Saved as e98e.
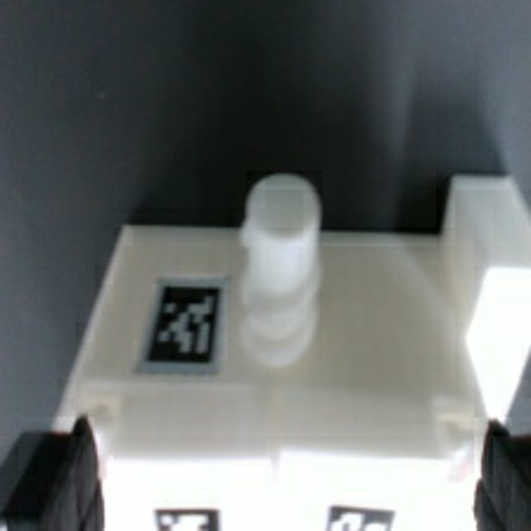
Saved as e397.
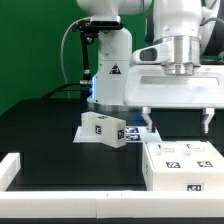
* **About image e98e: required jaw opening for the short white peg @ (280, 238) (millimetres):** 21
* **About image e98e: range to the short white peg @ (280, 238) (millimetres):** 99
